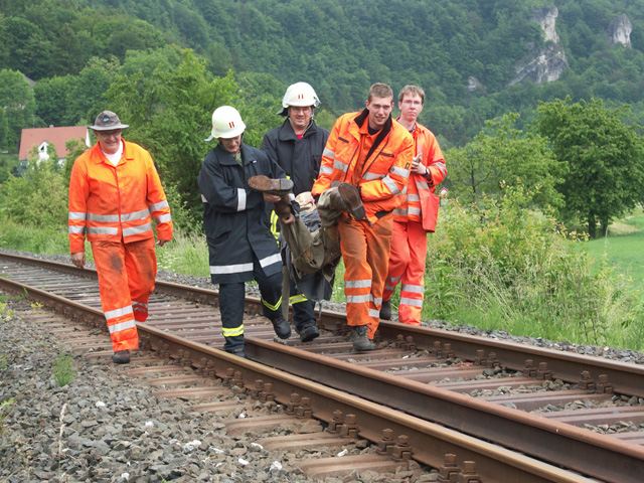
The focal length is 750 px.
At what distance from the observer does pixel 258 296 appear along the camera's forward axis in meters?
10.4

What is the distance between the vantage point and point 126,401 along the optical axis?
5195 millimetres

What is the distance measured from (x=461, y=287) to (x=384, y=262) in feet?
9.58

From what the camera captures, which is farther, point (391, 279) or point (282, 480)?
point (391, 279)

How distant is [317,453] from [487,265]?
5669mm

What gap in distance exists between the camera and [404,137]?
6.43 m

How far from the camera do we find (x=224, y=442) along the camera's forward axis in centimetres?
433

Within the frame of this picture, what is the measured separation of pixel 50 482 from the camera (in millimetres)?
3705

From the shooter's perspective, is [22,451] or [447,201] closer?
[22,451]

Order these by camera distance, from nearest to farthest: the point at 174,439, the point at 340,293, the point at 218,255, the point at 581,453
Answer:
1. the point at 581,453
2. the point at 174,439
3. the point at 218,255
4. the point at 340,293

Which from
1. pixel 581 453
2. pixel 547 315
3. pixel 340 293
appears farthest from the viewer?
pixel 340 293

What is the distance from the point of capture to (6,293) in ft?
41.2

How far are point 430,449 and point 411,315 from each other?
3499mm

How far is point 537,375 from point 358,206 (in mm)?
1899

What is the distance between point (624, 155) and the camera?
207ft

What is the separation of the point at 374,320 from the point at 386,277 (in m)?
0.79

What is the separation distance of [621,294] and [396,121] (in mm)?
3635

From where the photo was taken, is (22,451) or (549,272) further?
(549,272)

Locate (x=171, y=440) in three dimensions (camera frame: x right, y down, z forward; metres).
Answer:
(-0.86, 1.13, 4.26)

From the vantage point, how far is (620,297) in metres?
8.52

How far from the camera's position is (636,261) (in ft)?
90.9

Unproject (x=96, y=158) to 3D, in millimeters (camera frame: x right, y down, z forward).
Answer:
(-1993, -732, 6582)

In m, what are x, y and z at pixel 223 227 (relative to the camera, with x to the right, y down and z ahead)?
(-0.83, -0.11, 6.29)
